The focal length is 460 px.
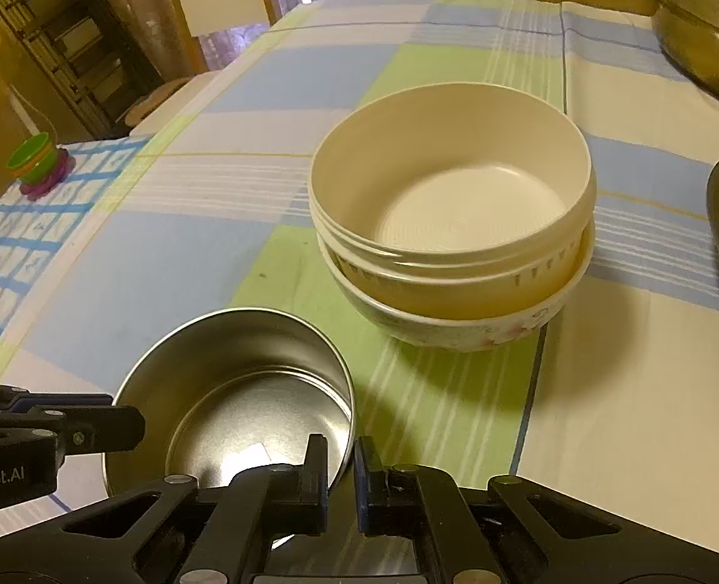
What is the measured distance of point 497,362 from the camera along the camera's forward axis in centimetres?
22.1

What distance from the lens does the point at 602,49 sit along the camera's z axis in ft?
1.348

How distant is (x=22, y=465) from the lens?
0.314ft

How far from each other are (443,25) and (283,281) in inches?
16.28

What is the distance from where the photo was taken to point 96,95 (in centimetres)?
180.1

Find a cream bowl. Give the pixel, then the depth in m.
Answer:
(453, 185), 0.243 m

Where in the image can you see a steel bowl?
[241,397]

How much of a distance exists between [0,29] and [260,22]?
1154 mm

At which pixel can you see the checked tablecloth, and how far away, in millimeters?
[653,434], 178 millimeters

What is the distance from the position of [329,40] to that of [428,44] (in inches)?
5.04

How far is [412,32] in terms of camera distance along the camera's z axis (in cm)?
49.1

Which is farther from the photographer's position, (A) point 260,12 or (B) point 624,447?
(A) point 260,12

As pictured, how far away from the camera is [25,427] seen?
11.5 cm

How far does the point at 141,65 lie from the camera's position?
6.376 feet

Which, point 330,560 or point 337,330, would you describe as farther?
point 337,330

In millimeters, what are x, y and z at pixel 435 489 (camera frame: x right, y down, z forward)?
(15, 38, 85)

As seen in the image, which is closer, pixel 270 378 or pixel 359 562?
pixel 359 562

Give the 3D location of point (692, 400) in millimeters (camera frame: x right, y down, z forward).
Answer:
(164, 48, 182)

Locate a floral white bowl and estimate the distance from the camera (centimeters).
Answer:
[441,328], 17.2 centimeters

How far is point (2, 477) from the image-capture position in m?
0.088

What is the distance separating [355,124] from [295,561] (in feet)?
0.647
